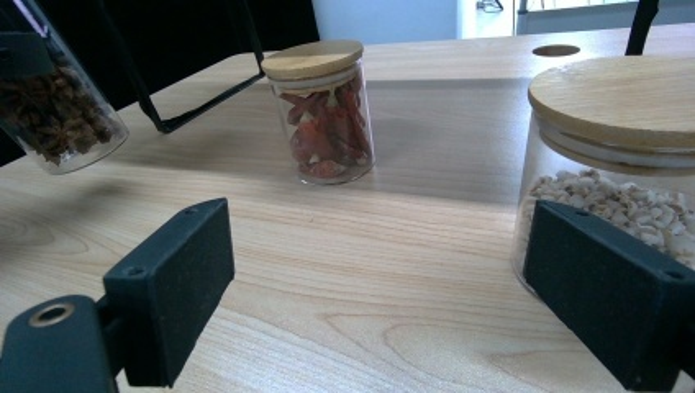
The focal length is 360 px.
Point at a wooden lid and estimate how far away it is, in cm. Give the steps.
Location: (310, 61)
Endpoints: (262, 70), (363, 49)
Size in the image = √((363 - 262)² + (70 - 49)²) = 103 px
Real size ≈ 6.7 cm
Distance from the camera = focal length · real size / size in the image = 360 · 6.7 / 103 = 23.4 cm
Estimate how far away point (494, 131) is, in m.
0.292
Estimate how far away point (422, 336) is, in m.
0.151
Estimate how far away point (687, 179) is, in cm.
10.0
